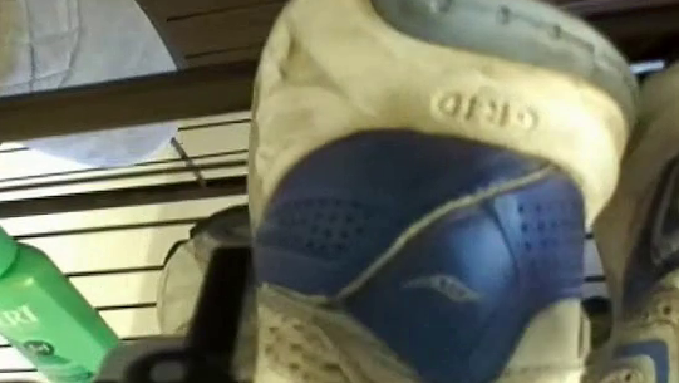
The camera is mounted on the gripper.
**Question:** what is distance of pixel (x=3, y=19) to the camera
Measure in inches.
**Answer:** About 15.5 inches.

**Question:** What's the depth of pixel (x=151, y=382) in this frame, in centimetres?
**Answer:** It's 11.2 centimetres away.

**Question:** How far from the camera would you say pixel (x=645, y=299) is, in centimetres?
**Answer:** Maybe 24.3 centimetres.

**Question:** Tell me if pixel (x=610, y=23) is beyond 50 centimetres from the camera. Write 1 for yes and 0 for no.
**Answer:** 0

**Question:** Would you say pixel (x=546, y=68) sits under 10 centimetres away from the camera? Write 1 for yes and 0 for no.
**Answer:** 0

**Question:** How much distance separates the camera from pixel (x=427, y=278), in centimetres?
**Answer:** Pixel (x=427, y=278) sits about 17.7 centimetres away.

